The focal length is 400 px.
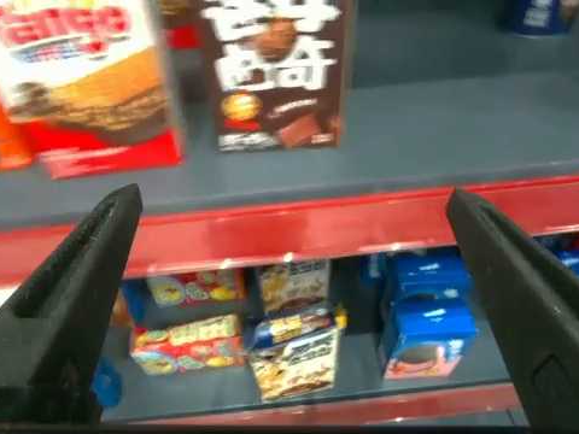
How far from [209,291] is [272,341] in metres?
0.20

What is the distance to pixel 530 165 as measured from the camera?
27.7 centimetres

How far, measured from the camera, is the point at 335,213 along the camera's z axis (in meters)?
0.26

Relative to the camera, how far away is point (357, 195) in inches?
10.55

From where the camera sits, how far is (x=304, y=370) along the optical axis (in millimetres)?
519

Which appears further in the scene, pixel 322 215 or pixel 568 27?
pixel 568 27

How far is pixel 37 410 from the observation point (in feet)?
0.21

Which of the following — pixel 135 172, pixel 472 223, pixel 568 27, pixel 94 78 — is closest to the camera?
pixel 472 223

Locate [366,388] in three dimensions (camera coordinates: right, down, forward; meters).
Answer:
(0.113, 0.255, 0.588)

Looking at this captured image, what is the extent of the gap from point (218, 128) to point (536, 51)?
323 mm

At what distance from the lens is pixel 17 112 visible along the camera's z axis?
0.23 metres

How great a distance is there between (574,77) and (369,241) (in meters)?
0.25

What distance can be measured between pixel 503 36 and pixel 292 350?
0.41m

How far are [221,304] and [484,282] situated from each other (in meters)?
0.57

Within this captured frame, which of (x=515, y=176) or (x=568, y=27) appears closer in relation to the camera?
(x=515, y=176)

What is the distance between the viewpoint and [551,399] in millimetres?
81

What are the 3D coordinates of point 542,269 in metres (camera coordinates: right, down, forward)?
(0.058, 0.012, 0.094)

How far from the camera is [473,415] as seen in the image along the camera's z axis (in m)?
0.61

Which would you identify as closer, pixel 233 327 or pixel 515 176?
pixel 515 176

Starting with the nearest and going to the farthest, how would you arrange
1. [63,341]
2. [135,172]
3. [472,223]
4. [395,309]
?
1. [63,341]
2. [472,223]
3. [135,172]
4. [395,309]

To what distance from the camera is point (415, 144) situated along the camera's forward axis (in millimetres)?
295

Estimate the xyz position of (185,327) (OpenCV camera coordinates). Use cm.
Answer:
(-14.9, 15.7, 54.9)

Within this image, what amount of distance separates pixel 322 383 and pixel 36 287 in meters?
0.55
